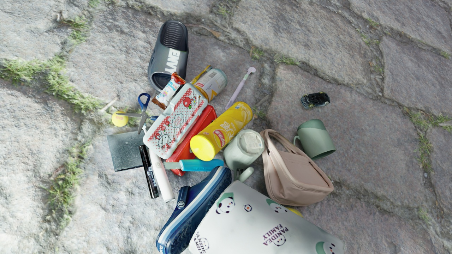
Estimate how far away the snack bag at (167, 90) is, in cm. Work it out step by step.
Opposite edges: (180, 76), (158, 105)
Actual size parallel to the image plane ≈ 9.9 cm
Size in pixels = √((180 − 158)² + (105 − 76)²) = 36 px
Focal length ≈ 320 px
Distance = focal length × actual size ÷ size in pixels = 320 × 9.9 ÷ 36 = 88.0 cm
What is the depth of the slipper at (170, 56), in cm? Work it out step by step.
Opposite edges: (168, 20), (160, 91)
Actual size parallel to the image plane ≈ 20.9 cm
Size in pixels = √((168 − 160)² + (91 − 20)²) = 71 px
Distance = focal length × actual size ÷ size in pixels = 320 × 20.9 ÷ 71 = 94.2 cm
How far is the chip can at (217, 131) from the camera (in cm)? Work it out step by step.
Opposite edges: (195, 155), (247, 103)
Actual size parallel to the image plane ≈ 19.3 cm
Size in pixels = √((247 − 195)² + (155 − 103)²) = 74 px
Distance = focal length × actual size ÷ size in pixels = 320 × 19.3 ÷ 74 = 83.5 cm
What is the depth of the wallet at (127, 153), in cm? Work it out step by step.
Opposite edges: (125, 132), (125, 170)
Actual size parallel to the image plane ≈ 9.3 cm
Size in pixels = 170 − 132 = 38 px
Distance = focal length × actual size ÷ size in pixels = 320 × 9.3 ÷ 38 = 78.3 cm
